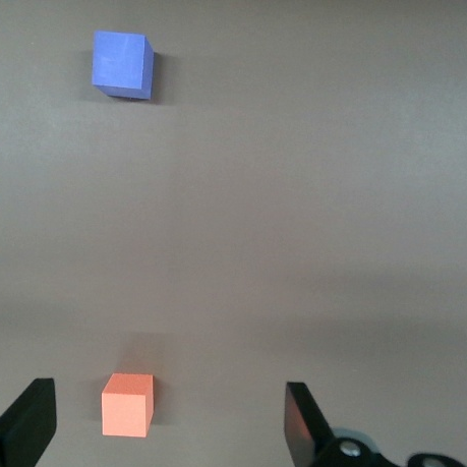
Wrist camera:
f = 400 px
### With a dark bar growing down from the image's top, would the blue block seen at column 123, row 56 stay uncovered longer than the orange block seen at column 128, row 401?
no

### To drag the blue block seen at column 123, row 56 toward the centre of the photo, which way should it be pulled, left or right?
right

